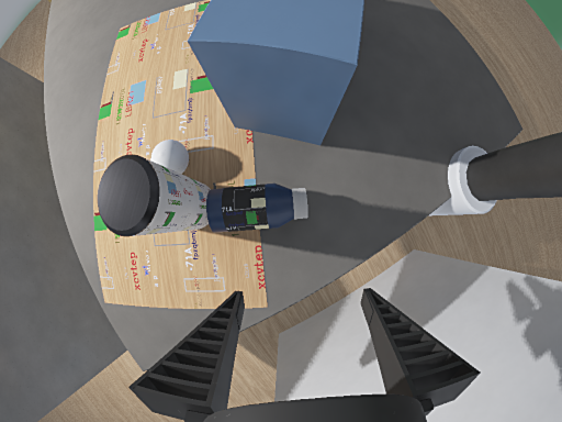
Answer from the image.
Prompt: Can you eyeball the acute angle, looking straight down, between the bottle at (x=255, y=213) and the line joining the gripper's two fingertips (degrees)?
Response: 4°

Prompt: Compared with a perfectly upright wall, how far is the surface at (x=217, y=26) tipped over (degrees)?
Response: 90°

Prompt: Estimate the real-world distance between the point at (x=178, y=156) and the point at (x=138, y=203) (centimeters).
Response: 12 centimetres

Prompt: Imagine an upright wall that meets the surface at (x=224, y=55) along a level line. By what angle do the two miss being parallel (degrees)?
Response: 0°

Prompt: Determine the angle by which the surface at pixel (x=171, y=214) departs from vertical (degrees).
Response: 0°

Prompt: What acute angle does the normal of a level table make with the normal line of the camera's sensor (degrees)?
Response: 2°

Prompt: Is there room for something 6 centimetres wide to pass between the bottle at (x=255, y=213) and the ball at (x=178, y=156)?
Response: no

